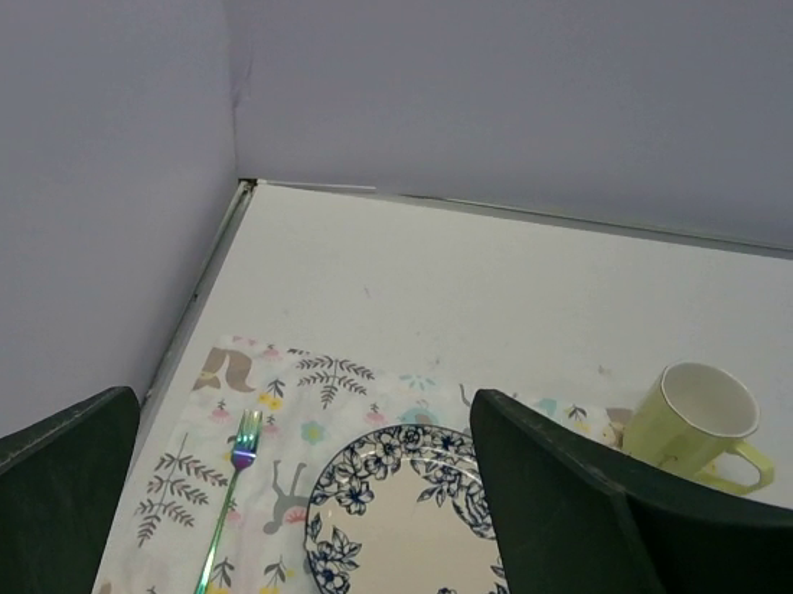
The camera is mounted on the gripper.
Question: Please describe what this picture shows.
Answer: The picture shows a white surface bordered by pale walls, on which a patterned cloth, a floral plate, a shiny fork and a yellow-green mug are arranged, with dark gripper fingers visible in the foreground.

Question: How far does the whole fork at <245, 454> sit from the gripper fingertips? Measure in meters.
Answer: 0.429 meters.

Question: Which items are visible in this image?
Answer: A fork, a plate, a mug, a patterned cloth and two dark gripper fingers are visible.

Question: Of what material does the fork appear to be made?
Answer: The fork appears to be made of metal with an iridescent finish.

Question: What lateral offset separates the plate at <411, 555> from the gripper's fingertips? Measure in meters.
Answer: Right: 0.081 meters.

